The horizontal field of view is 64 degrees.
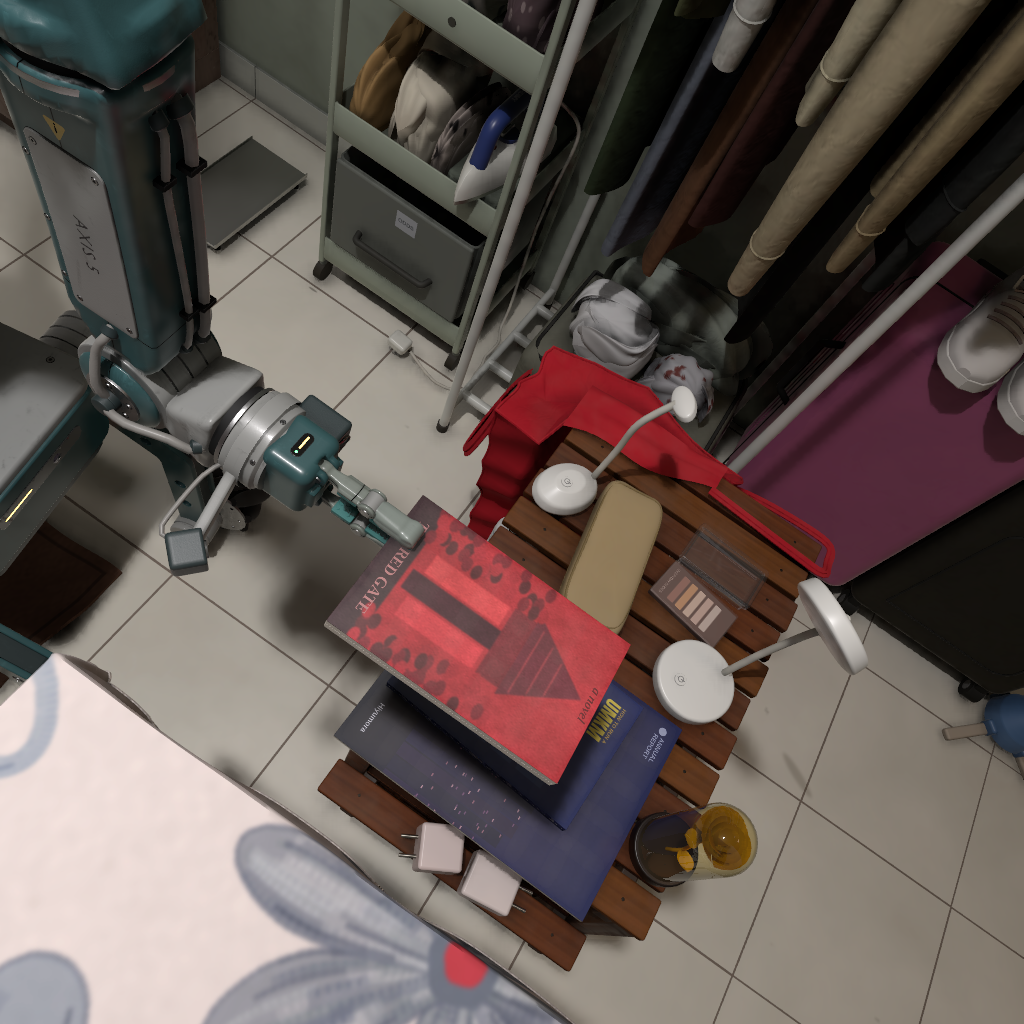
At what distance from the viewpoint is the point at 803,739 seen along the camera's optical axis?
1434mm

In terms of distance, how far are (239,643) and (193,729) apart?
140 millimetres

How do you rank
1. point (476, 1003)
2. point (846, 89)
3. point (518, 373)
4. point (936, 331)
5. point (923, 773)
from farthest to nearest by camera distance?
point (923, 773)
point (518, 373)
point (936, 331)
point (846, 89)
point (476, 1003)

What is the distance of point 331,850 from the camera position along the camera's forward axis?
1.735 feet

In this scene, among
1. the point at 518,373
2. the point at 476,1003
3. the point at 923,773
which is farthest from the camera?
the point at 923,773

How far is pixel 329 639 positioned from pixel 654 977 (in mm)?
699

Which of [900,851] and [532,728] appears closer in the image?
[532,728]

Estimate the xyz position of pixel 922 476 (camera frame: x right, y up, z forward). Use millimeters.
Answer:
(606, 52, 1213)

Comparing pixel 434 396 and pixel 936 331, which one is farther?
pixel 434 396

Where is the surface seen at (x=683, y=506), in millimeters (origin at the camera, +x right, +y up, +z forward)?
(202, 6, 969)

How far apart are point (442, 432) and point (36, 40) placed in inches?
47.59

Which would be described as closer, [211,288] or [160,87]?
[160,87]

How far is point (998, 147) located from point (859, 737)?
3.490 feet

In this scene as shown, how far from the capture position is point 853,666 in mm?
635

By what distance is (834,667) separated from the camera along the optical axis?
151.3cm

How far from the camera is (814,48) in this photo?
2.404 ft

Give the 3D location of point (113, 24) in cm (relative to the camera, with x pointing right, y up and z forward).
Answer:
(-14.9, 18.2, 30.7)

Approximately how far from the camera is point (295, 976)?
48.4 cm

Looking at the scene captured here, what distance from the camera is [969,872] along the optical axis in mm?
1405

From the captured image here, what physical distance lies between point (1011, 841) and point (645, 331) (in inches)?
43.67

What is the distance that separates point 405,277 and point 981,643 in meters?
1.171

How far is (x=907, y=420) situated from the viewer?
3.792 ft

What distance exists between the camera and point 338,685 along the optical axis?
4.176ft
